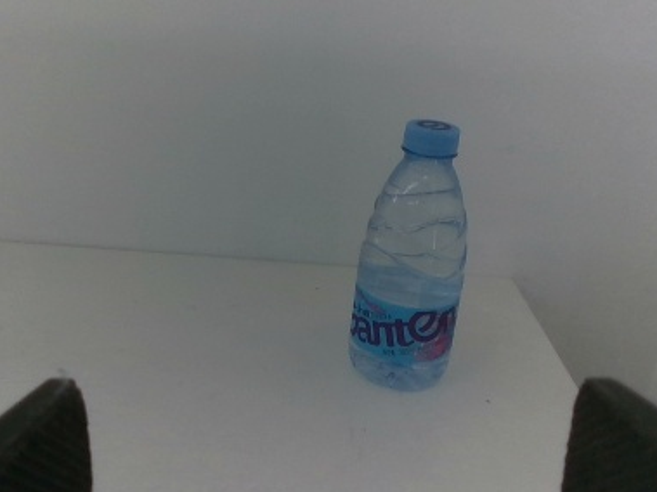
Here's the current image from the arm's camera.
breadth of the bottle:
6.0 cm
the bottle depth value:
44.2 cm
